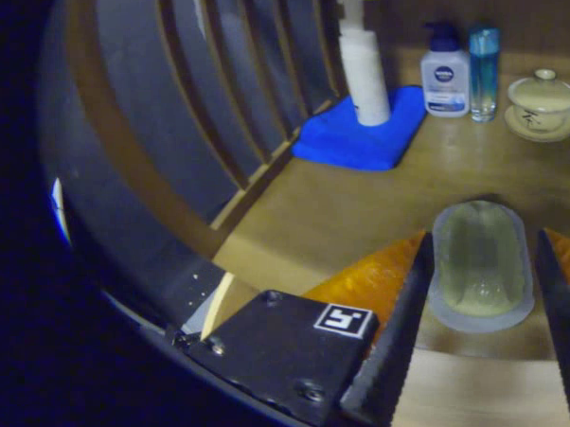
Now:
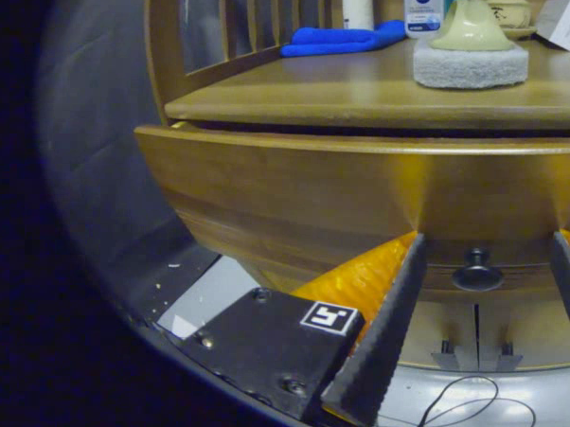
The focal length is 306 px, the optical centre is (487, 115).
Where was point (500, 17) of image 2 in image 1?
[534, 122]
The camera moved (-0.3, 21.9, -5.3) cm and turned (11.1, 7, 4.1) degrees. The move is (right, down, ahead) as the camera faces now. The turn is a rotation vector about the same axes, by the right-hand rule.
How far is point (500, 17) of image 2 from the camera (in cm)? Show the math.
Same point in image 1: (534, 122)
Lens distortion: too large to triangulate
Depth by eye ≈ 38.3 cm
